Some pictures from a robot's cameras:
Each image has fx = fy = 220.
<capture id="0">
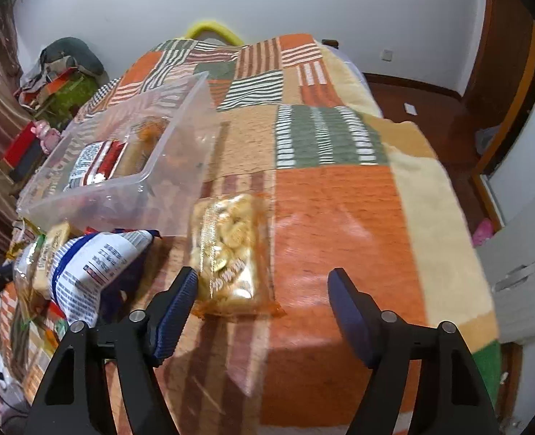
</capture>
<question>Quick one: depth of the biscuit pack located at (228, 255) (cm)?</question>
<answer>12.7 centimeters</answer>
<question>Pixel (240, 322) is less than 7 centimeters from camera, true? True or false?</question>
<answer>False</answer>
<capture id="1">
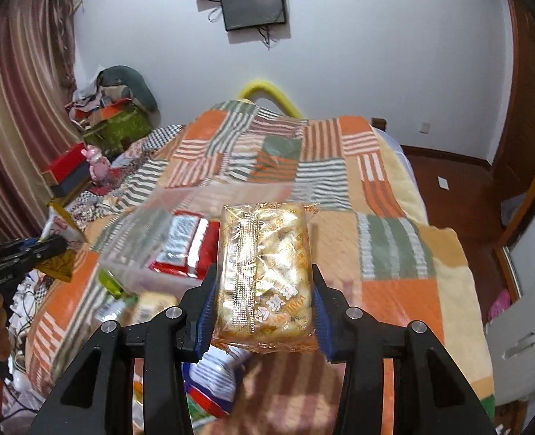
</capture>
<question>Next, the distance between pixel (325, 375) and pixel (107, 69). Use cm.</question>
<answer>213.9 centimeters</answer>
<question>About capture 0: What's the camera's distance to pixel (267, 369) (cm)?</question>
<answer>10.3 centimeters</answer>
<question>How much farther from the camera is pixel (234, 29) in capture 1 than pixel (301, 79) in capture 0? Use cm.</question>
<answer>64.6 centimeters</answer>
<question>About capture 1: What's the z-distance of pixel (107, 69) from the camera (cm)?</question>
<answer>115.3 centimeters</answer>
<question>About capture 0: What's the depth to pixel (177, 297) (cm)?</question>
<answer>8.5 centimeters</answer>
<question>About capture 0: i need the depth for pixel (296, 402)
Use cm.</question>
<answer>8.8 centimeters</answer>
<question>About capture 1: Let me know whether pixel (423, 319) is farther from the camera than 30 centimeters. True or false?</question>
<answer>False</answer>
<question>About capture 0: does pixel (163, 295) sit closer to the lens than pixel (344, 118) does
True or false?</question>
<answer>True</answer>
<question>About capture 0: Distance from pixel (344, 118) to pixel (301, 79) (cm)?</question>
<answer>26.4 centimeters</answer>
